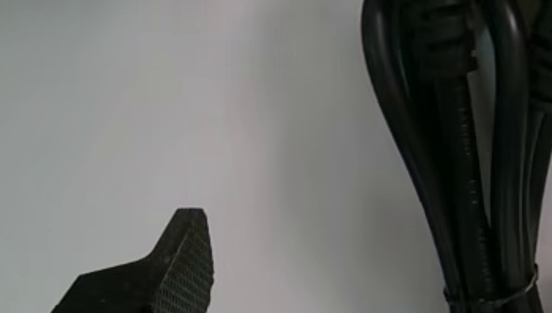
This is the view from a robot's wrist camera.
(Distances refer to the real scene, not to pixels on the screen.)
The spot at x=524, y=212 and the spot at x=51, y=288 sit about 0.201m from each other.
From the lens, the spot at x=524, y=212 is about 0.141m away.
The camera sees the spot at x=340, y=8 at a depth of 0.193m.
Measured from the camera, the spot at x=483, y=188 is 0.139m away.
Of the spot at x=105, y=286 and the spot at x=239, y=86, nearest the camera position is the spot at x=105, y=286.
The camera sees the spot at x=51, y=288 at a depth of 0.282m.
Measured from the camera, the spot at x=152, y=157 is 0.240m away.
